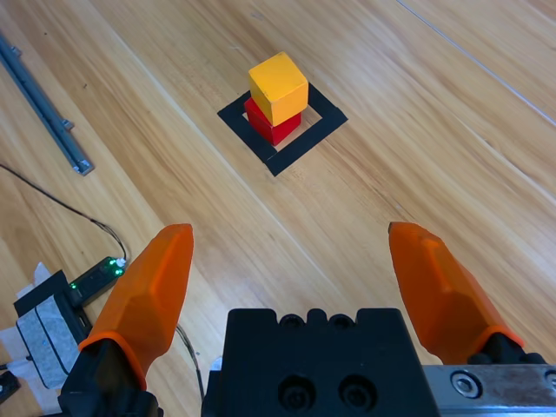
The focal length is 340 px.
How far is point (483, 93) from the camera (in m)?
0.364
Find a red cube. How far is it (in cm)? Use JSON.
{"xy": [274, 134], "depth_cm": 34.2}
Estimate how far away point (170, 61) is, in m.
0.403
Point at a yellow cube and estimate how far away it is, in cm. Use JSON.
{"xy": [279, 86], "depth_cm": 29.1}
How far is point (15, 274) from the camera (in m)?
0.344
